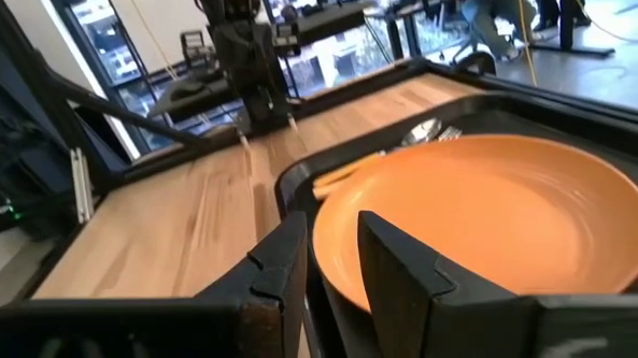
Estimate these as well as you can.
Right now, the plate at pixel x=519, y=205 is 28.0 cm from the gripper tips.
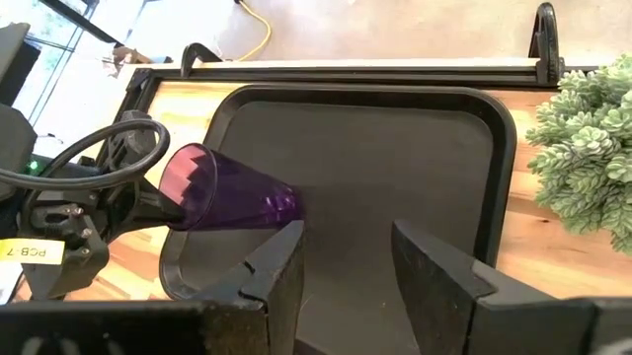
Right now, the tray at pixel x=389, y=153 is 31.6 cm from the gripper tips.
